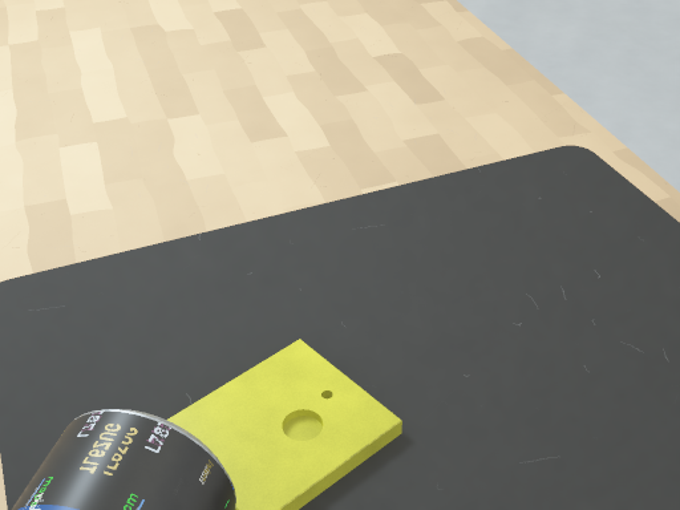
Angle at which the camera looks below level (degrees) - 38°
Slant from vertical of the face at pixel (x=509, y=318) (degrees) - 90°
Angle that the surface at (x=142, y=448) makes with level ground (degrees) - 16°
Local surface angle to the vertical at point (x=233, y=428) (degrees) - 90°
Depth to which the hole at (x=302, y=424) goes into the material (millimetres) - 5 mm
